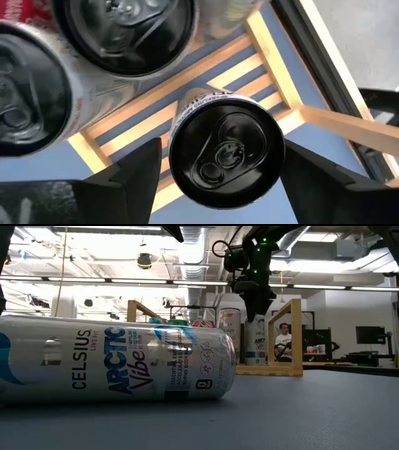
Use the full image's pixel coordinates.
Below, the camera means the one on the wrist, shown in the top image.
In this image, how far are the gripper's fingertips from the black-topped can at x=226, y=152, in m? 0.017 m.
